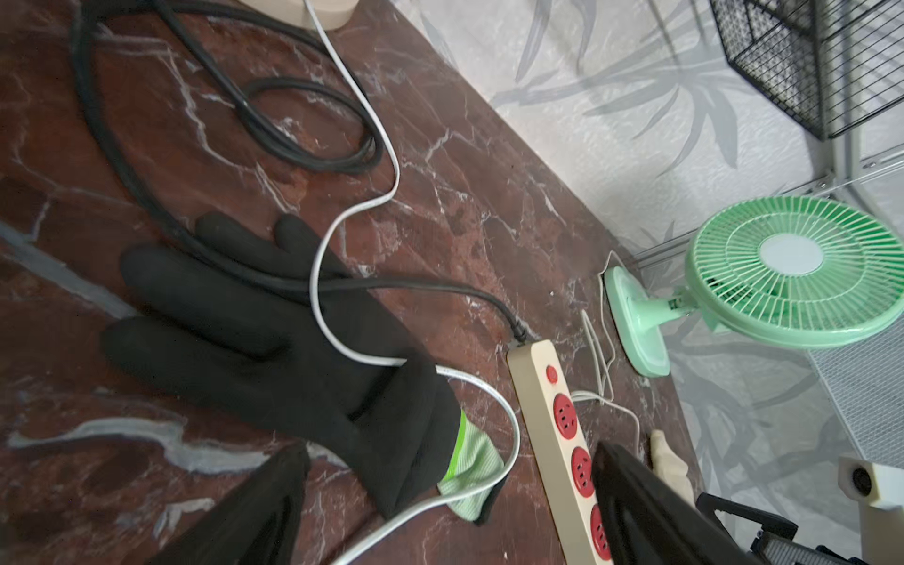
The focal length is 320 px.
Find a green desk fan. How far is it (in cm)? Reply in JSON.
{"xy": [795, 265], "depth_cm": 41.2}
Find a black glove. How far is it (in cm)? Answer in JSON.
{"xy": [237, 350], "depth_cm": 15.3}
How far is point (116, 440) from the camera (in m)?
0.12
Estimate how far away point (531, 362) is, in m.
0.29
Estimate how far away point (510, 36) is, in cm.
45.9
